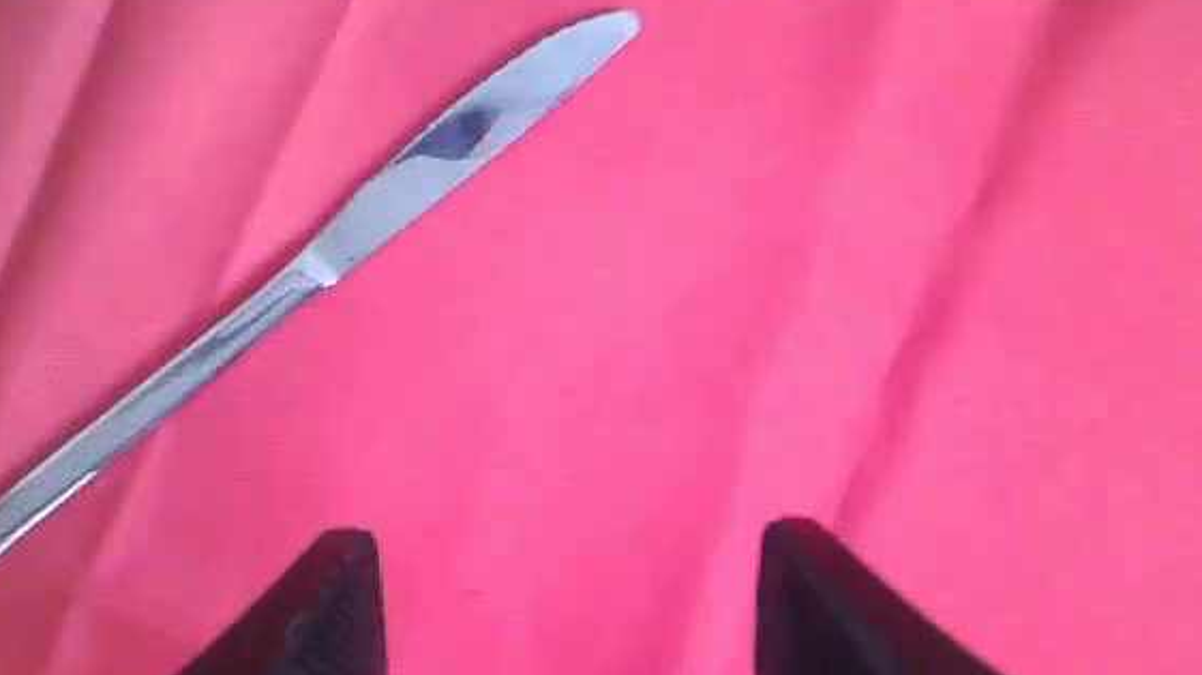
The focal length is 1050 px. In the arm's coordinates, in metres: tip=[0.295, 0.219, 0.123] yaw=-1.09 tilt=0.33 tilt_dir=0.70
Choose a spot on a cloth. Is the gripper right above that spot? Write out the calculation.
Cloth: at (870, 253)
Spot straight below the gripper: (591, 424)
Offset right in the image ≈ 0.066 m
Offset up in the image ≈ 0.043 m
Image right, in the arm's axes = (cos(yaw), sin(yaw)) = (cos(-1.09), sin(-1.09)) = (0.462, -0.887)
Image up, in the arm's axes = (-sin(yaw), cos(yaw)) = (0.887, 0.462)
Move = offset right × image right + offset up × image up = 0.066 × (0.462, -0.887) + 0.043 × (0.887, 0.462) = (0.069, -0.039) m
Target = tip + move = (0.295, 0.219) + (0.069, -0.039) = (0.364, 0.180) m
Length of the move = √(0.069² + (-0.039)²) = 0.079 m
Lined up (within 0.02 m)? 0.079 ≥ 0.02, so no
